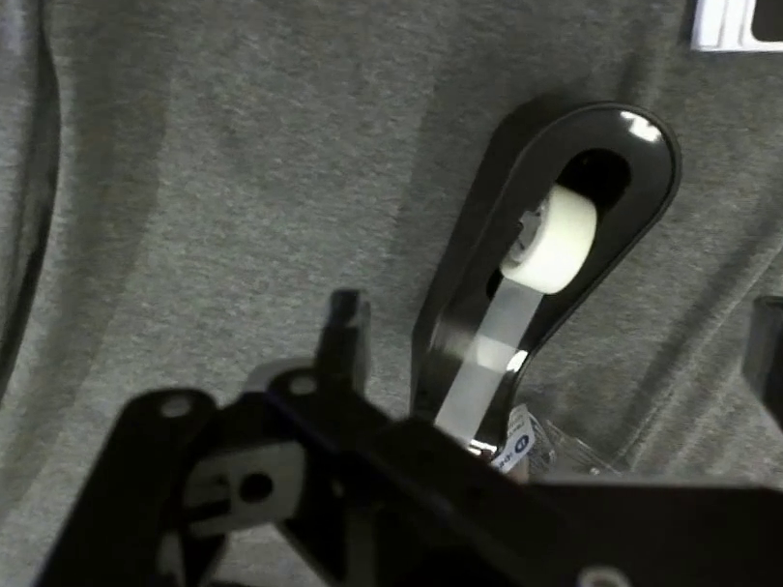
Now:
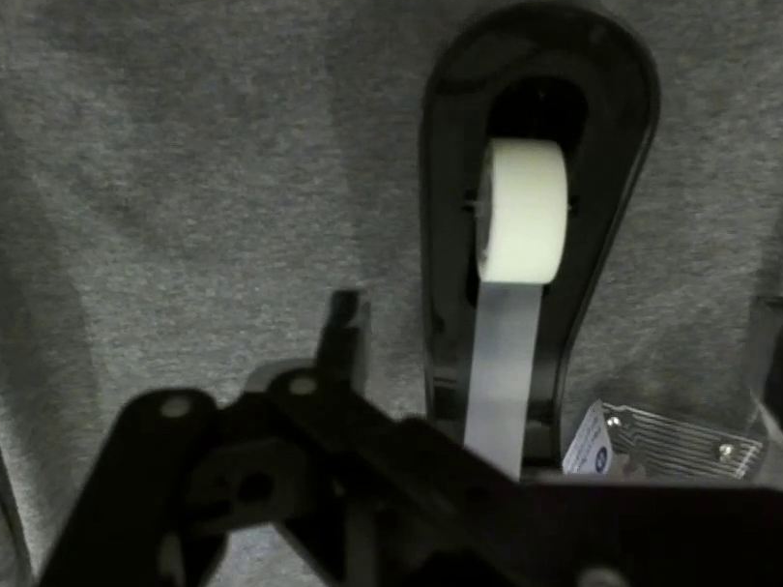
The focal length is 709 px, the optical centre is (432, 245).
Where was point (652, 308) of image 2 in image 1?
[584, 347]
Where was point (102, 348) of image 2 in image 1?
[154, 236]
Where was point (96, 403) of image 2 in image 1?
[123, 280]
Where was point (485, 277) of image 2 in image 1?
[510, 276]
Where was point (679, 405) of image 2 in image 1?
[574, 428]
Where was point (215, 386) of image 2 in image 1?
[232, 298]
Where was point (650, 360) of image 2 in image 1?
[567, 386]
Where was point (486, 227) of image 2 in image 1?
[528, 242]
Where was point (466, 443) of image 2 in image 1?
[450, 393]
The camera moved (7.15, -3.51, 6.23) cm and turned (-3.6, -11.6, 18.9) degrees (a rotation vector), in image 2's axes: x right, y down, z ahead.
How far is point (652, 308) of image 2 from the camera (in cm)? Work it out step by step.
In image 1: (584, 347)
Lens distortion: small
Corrected for the turn = (584, 347) rotated by (3.6, 11.6, -18.9) degrees = (759, 225)
Shift in x = 759 − 652 = 107 px
Pixels from centre = 759 − 432 = 327 px
Depth = (focal length × move right − pixels from centre × move ahead) ÷ shift = (709 × 7.15 − 327 × 6.23) ÷ 107 = (5069.35 − 2037.21) ÷ 107 = 3032.14 ÷ 107 = 28.3 cm
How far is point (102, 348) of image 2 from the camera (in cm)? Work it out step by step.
In image 1: (154, 236)
Lens distortion: small
Corrected for the turn = (154, 236) rotated by (3.6, 11.6, -18.9) degrees = (311, 257)
Shift in x = 311 − 102 = 209 px
Pixels from centre = 311 − 432 = -121 px
Depth = (focal length × move right − pixels from centre × move ahead) ÷ shift = (709 × 7.15 − (-121) × 6.23) ÷ 209 = (5069.35 − (-753.83)) ÷ 209 = 5823.18 ÷ 209 = 27.9 cm
